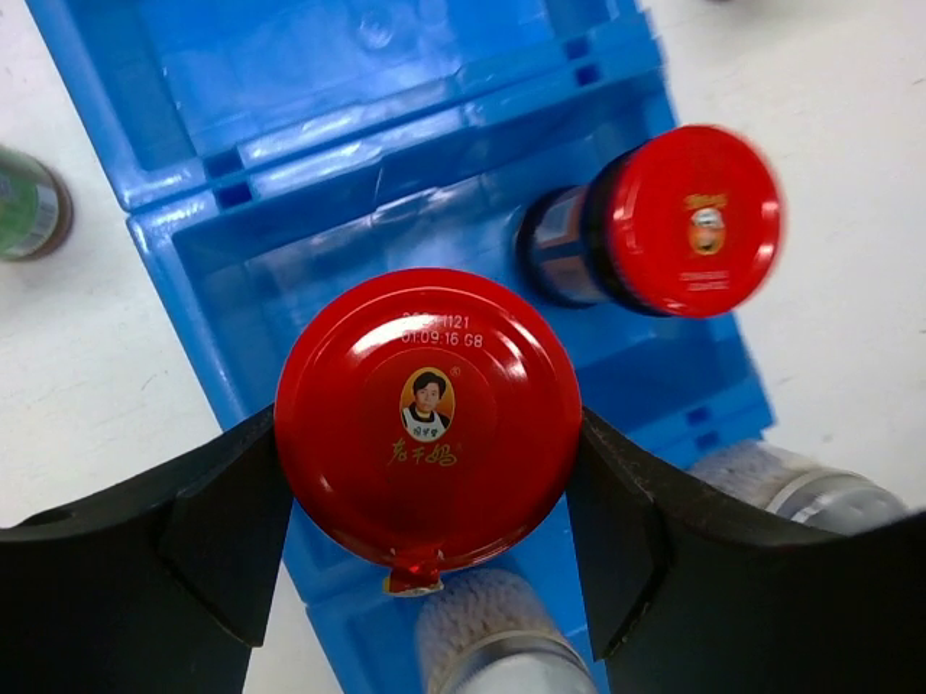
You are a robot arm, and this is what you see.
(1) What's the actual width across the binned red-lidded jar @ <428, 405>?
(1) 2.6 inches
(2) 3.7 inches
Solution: 1
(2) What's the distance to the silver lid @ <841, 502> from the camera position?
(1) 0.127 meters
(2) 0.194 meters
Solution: 2
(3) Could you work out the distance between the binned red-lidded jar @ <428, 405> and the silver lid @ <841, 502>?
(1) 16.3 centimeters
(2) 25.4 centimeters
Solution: 1
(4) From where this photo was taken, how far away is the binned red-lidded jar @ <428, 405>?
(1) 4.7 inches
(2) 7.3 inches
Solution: 1
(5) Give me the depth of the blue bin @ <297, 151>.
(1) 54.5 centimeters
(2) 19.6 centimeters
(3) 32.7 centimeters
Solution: 2
